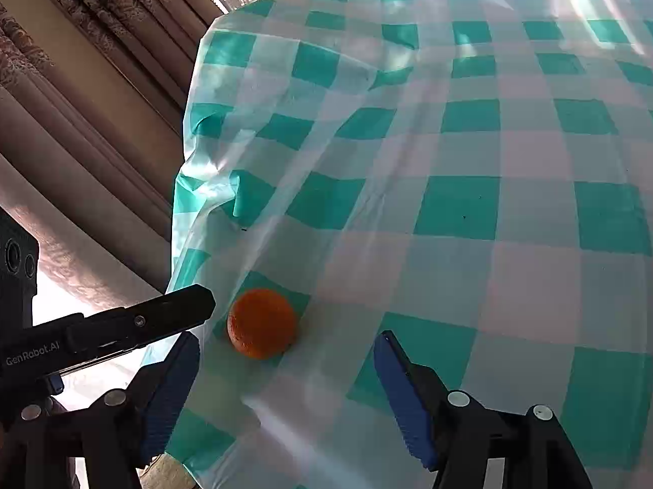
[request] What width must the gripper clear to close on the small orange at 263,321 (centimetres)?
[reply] Around 4.3 centimetres.
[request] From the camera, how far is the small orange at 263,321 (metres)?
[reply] Around 0.183 metres.
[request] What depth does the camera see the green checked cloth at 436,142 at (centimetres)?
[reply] Around 23.0 centimetres.
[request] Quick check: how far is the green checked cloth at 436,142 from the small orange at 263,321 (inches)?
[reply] Around 8.0 inches.
